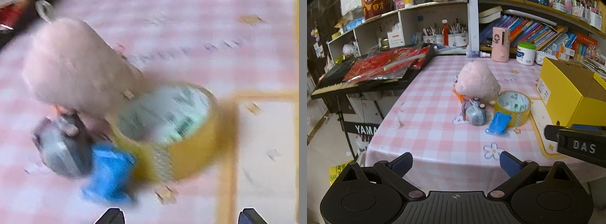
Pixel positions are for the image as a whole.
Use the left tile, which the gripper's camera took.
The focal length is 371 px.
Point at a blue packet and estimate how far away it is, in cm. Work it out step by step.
Pixel: (109, 175)
Opposite edges: (106, 203), (111, 144)
Span in pixels = sqrt((111 - 106)^2 + (203 - 144)^2) = 59 px
True span ≈ 4.7 cm
Distance from the camera = focal length * true span / span in pixels = 371 * 4.7 / 59 = 29.6 cm
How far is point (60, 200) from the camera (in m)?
0.300
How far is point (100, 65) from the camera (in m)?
0.299
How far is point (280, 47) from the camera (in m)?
0.454
